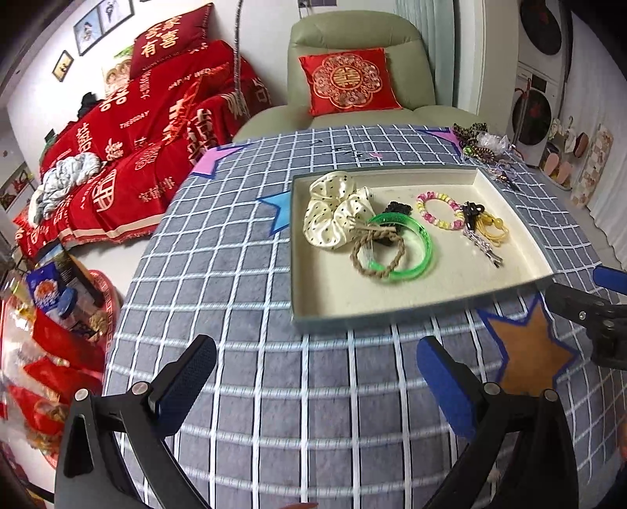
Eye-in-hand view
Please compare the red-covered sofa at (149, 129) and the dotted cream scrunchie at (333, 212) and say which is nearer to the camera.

dotted cream scrunchie

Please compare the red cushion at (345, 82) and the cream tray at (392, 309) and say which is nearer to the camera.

cream tray

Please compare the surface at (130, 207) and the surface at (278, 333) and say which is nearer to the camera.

surface at (278, 333)

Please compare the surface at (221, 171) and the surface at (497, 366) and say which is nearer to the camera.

surface at (497, 366)

